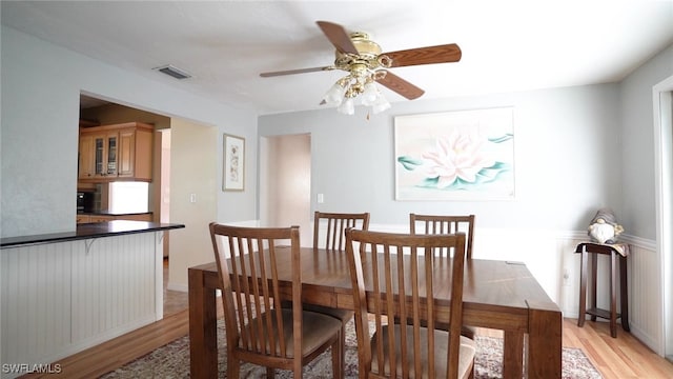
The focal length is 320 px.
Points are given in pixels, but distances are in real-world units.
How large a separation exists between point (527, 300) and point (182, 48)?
263 cm

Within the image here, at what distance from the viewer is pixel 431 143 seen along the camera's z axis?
3564 mm

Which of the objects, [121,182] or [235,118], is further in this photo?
[121,182]

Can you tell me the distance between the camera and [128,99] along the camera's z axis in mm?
2809

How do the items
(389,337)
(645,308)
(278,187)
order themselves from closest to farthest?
1. (389,337)
2. (645,308)
3. (278,187)

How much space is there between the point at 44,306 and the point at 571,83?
15.3 feet

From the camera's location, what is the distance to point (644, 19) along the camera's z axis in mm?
1965

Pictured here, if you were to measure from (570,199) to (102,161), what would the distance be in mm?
6141

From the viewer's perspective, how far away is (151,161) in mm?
5031

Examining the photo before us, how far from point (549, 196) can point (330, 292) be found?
2.78 meters

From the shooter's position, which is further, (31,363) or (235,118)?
(235,118)

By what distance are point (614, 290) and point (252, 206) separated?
384 cm

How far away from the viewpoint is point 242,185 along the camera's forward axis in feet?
13.6

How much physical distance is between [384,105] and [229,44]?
3.94 ft

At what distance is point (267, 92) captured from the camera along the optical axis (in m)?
3.42

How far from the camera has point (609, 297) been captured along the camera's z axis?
3016 millimetres

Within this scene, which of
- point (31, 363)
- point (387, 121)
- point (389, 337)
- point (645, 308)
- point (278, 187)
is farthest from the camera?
point (278, 187)

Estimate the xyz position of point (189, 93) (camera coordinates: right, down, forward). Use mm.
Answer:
(-1541, -1011, 3412)

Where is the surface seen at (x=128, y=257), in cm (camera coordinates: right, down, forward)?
(-179, 59, 280)

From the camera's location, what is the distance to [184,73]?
2.85 meters

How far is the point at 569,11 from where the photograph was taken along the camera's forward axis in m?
1.88

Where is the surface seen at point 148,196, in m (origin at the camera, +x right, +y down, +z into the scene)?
(-3.00, 0.11, 5.18)

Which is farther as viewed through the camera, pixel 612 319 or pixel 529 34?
pixel 612 319
